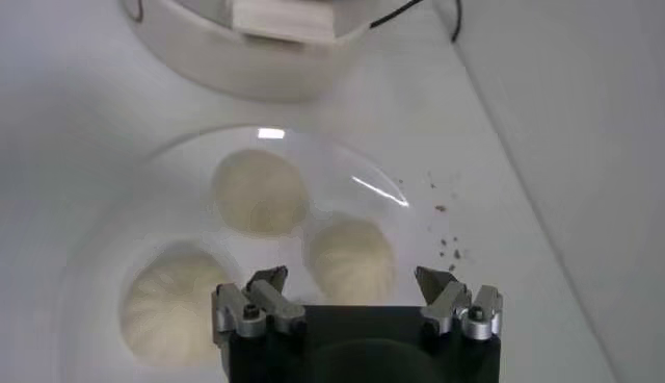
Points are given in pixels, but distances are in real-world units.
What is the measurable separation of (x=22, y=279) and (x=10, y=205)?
6.1 cm

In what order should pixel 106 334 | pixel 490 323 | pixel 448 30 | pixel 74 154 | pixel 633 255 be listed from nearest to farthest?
pixel 490 323, pixel 106 334, pixel 74 154, pixel 633 255, pixel 448 30

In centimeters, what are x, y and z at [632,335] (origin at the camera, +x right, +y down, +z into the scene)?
(31.0, 14.9, 35.4)

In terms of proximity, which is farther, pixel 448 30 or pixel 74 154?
pixel 448 30

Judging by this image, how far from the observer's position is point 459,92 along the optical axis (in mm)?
450

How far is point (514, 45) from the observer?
46.2 cm

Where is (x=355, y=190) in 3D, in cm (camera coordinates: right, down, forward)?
(2.0, -0.2, 34.3)

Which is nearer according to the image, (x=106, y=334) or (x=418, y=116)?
(x=106, y=334)

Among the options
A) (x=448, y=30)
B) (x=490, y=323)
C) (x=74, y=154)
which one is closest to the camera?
(x=490, y=323)

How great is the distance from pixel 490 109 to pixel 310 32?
309 millimetres

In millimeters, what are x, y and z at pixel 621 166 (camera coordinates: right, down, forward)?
(299, -28, 353)

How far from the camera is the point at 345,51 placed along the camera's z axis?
354 millimetres

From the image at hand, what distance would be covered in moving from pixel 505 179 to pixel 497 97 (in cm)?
12.7

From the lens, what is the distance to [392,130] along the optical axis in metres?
0.397

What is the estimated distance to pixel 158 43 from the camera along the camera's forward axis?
0.330 metres

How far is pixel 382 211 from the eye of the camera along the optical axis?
34.6 cm

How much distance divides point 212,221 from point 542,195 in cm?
38.8

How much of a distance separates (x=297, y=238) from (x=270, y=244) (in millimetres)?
25

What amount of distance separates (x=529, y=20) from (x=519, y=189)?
22.7 centimetres

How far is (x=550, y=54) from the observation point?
0.420 m

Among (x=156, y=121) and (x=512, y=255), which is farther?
(x=512, y=255)

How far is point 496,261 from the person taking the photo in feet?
1.212

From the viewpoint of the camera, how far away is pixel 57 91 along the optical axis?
1.023ft
